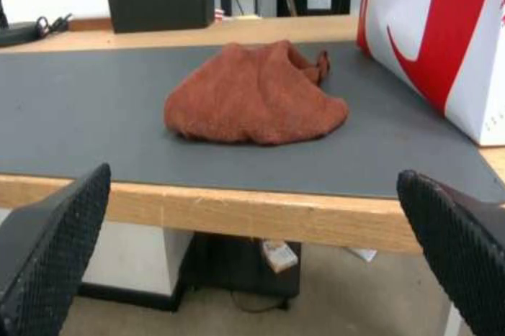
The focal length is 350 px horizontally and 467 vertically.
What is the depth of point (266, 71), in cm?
31.4
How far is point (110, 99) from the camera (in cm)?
41.5
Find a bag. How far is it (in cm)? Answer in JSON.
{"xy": [463, 14], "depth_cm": 26.3}
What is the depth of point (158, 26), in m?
0.810
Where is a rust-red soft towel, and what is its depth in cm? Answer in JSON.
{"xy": [258, 95], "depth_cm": 29.8}
